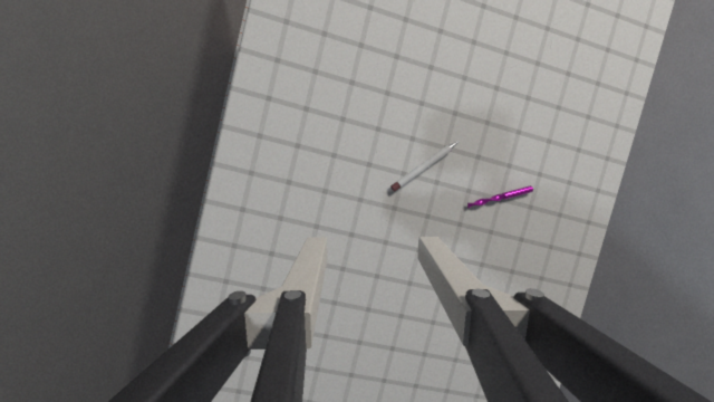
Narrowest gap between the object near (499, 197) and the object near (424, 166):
0.064 meters
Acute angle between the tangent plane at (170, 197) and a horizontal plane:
90 deg
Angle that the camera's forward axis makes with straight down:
8 deg
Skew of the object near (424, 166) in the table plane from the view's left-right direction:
35 deg
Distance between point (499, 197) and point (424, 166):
0.105 meters
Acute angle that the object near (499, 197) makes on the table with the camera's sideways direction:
14 deg
